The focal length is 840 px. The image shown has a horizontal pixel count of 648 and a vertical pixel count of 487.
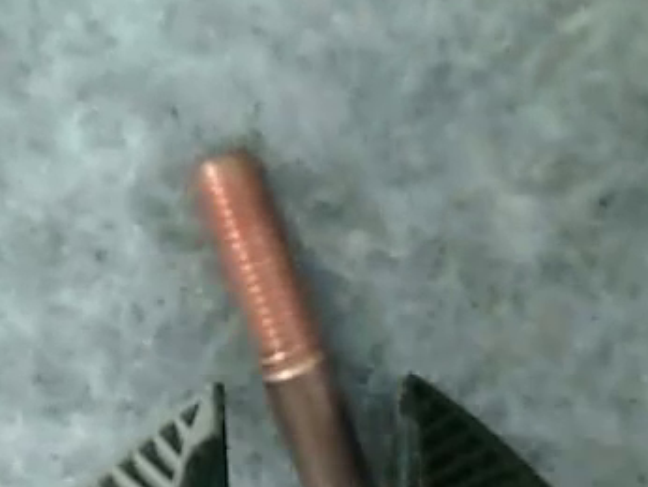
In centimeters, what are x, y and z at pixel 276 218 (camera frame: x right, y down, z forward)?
(-0.7, -0.4, 12.2)

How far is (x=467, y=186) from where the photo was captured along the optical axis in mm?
125

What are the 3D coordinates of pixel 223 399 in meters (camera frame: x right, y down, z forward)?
(-0.015, 0.024, 0.126)

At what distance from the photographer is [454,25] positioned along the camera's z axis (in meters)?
0.121

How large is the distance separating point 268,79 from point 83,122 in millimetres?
28

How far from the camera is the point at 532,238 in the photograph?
126 mm

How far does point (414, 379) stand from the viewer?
0.418ft

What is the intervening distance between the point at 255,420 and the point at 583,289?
5.4 cm

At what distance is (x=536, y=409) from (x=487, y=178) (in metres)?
0.037

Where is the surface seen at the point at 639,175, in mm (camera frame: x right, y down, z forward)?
(46, -10, 125)

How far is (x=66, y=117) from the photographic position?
124 mm

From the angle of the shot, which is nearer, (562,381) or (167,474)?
(167,474)

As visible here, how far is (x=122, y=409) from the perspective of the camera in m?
0.130

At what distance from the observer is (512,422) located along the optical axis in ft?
0.429

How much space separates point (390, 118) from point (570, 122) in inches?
1.01

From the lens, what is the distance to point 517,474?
0.107m

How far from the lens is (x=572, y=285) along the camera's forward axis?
127mm

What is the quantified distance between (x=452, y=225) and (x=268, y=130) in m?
0.030
